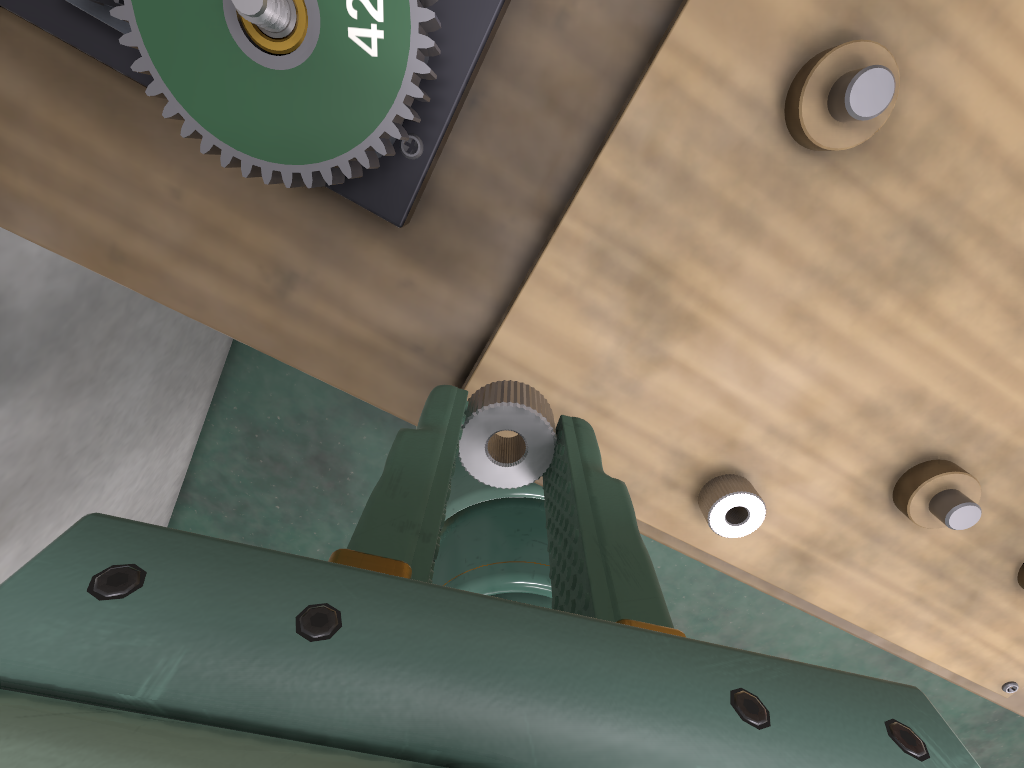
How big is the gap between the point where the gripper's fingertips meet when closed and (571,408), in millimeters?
93

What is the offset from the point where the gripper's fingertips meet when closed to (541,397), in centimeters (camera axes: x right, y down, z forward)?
(1.0, -1.0, -0.4)

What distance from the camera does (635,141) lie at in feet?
0.635

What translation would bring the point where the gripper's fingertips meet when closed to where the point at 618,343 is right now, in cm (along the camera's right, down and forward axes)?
(5.0, -3.2, 7.5)

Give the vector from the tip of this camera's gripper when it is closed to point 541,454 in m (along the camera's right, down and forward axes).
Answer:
(0.010, 0.006, -0.011)

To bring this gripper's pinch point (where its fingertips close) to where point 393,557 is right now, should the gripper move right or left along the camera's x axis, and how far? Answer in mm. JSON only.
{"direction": "left", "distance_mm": 17}

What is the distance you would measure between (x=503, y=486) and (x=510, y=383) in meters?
0.030

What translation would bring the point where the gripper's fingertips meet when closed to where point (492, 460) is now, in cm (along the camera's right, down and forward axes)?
(-0.4, 0.8, -1.0)

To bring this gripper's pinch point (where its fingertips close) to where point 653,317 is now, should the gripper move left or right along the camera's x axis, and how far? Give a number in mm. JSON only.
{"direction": "right", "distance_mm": 64}

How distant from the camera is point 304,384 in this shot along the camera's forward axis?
1.197 m

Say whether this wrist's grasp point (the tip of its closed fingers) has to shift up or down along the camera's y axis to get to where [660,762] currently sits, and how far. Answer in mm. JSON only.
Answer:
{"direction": "down", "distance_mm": 24}

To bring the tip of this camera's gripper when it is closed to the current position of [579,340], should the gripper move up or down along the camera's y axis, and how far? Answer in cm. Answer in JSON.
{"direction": "up", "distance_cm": 3.3}

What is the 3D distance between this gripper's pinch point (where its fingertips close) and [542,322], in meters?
0.084

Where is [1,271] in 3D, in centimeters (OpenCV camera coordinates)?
(-48.9, -10.8, 48.3)

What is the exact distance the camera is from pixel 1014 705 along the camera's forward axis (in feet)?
1.120

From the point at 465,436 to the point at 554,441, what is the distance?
0.97 inches

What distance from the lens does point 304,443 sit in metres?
1.263

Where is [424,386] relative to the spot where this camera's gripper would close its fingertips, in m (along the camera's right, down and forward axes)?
(-0.042, -0.013, 0.098)

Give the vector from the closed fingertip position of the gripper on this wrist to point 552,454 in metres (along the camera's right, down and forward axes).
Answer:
(0.013, 0.006, -0.011)

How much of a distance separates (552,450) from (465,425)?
25mm
